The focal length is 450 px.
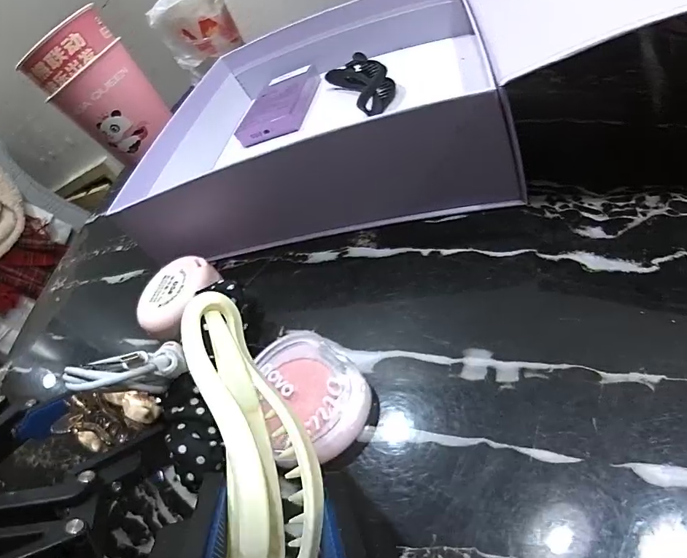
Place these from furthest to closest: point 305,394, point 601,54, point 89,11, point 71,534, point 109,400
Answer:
1. point 89,11
2. point 601,54
3. point 109,400
4. point 305,394
5. point 71,534

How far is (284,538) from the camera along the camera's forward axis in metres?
0.091

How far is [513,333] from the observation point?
6.02 inches

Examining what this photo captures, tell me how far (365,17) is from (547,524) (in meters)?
0.362

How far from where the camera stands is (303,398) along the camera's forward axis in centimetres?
15.9

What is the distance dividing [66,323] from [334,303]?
0.785ft

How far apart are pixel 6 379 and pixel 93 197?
0.821 m

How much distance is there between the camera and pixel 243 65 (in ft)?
1.231

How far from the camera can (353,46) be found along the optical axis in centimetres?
34.8

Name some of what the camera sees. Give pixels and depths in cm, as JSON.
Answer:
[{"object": "cream hair clip", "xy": [261, 453], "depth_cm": 9.8}]

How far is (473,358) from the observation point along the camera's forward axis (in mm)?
153

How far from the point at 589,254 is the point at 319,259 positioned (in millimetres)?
125

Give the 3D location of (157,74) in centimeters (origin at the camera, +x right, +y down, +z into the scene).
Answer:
(-31.9, -39.3, 71.9)

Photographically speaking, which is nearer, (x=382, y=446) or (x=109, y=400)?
(x=382, y=446)

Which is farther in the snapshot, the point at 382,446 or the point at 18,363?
the point at 18,363

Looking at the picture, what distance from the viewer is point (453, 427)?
0.140m

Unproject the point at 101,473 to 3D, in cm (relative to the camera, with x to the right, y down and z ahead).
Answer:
(-9.4, 7.3, 14.4)

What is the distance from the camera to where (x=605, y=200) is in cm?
17.2
